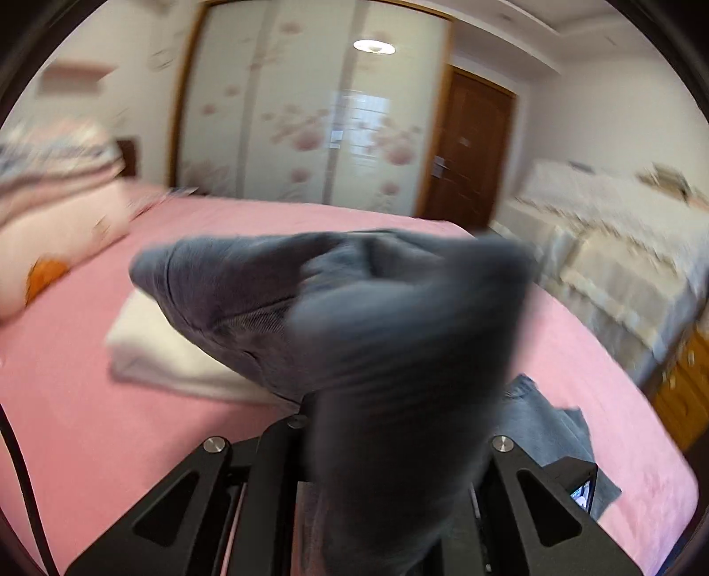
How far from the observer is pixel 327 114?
1679mm

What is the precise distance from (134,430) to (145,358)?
93 mm

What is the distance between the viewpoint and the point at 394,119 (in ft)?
5.666

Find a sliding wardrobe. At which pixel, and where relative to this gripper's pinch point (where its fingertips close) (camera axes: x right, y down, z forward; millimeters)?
[310,115], offset (-317, -1407, 1544)

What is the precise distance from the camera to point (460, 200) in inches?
103.72

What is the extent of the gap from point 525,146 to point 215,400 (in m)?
3.255

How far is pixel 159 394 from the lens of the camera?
0.873 feet

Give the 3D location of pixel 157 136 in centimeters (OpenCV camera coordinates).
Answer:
(-151.2, -126.5, 140.5)

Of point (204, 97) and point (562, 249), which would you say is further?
point (204, 97)

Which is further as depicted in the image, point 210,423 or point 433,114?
point 433,114

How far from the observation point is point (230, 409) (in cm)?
27.9

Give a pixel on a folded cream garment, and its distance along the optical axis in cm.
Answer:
(177,355), 29.0 cm

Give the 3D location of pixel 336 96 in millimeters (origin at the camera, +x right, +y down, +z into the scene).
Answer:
(-127, -1517, 1617)

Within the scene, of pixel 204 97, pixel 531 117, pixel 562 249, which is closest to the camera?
pixel 562 249

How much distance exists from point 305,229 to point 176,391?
3.012ft

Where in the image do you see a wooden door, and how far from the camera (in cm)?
[465,151], 236.2 cm

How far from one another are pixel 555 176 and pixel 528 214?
1.455 feet

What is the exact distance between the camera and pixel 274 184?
1909 millimetres

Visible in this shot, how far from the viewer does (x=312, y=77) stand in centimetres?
152.7

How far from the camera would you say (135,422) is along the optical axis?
0.735 ft
